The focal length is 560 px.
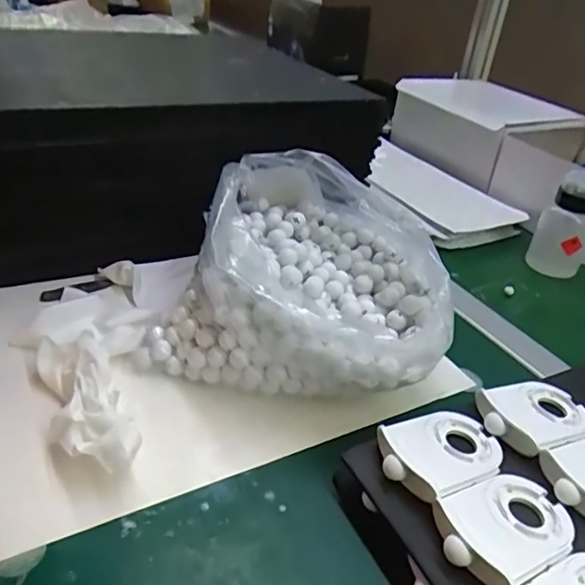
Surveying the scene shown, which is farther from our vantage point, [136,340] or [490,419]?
[136,340]

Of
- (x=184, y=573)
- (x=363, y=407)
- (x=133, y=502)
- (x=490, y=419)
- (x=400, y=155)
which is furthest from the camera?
(x=400, y=155)

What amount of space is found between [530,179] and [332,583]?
691 millimetres

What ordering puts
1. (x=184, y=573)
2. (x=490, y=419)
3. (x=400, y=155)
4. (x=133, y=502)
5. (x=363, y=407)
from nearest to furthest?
(x=184, y=573) → (x=133, y=502) → (x=490, y=419) → (x=363, y=407) → (x=400, y=155)

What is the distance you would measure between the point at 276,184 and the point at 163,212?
117mm

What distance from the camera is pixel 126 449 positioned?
344mm

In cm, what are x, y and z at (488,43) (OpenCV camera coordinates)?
(39.8, -50.4, 112.9)

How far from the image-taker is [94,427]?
0.359m

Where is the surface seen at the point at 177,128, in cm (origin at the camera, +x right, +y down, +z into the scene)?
(-10.4, -14.9, 50.6)

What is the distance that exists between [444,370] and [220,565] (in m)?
0.243

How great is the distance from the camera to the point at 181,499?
1.176ft

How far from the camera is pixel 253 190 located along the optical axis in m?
0.536

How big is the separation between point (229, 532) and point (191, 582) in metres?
0.039

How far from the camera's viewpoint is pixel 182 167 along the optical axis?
1.794ft

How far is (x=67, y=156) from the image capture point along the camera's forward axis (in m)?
0.473

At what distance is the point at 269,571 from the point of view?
0.325 m

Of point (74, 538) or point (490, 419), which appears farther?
point (490, 419)

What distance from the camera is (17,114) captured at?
439mm

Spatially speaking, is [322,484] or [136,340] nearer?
[322,484]

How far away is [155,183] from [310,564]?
37.6 cm

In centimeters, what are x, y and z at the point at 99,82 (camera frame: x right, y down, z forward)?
(-19.4, -21.1, 55.9)

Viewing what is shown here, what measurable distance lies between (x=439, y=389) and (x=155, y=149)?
13.05 inches

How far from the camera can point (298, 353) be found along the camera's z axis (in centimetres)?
40.0
